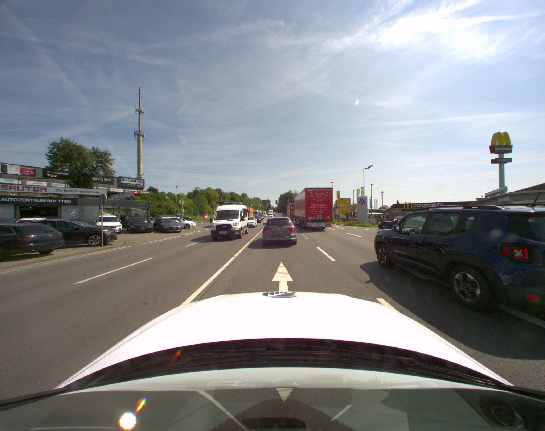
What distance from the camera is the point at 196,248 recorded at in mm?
10556

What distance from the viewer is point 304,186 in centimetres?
1839

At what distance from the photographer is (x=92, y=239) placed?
1166 centimetres

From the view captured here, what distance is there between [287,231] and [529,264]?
745 centimetres

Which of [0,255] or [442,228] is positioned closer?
[442,228]

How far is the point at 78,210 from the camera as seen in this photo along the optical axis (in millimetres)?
20263

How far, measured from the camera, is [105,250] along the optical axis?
10757 mm

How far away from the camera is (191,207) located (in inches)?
2418

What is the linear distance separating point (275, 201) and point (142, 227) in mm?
51854

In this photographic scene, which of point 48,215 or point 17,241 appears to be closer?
point 17,241

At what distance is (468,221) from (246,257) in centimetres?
606

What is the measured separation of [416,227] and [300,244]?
6.25 meters

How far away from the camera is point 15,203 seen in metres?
17.5

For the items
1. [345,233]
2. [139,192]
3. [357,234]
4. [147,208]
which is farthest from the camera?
[139,192]

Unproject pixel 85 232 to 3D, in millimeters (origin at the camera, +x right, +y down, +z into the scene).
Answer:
(-10741, 995, 11490)

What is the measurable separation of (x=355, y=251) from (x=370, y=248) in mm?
1003

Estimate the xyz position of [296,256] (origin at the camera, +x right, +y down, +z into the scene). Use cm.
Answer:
(74, 151, 751)

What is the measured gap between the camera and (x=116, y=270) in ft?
20.3

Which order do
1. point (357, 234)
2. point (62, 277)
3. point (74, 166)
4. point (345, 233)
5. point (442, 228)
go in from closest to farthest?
point (442, 228), point (62, 277), point (357, 234), point (345, 233), point (74, 166)

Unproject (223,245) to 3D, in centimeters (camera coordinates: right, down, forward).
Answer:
(-279, 165, 1076)

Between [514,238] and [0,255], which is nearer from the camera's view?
[514,238]

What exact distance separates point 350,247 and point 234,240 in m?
7.08

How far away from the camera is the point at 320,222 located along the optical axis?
68.2 ft
